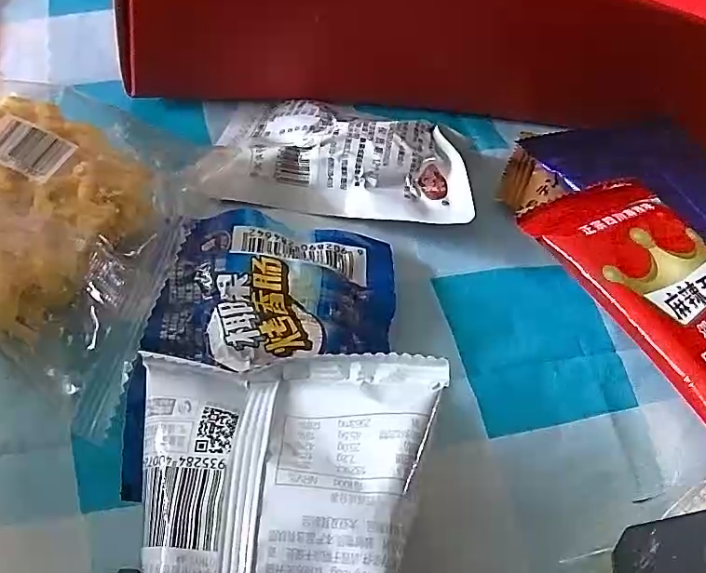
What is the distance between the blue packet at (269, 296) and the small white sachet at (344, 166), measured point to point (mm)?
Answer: 61 mm
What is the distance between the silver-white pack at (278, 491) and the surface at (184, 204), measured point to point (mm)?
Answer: 101 mm
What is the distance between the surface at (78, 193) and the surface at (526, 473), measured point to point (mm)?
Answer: 141 mm
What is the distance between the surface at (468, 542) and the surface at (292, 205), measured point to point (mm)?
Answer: 114 mm
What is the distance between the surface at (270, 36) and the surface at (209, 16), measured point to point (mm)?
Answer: 22 mm
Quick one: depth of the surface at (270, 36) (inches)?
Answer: 8.7 in
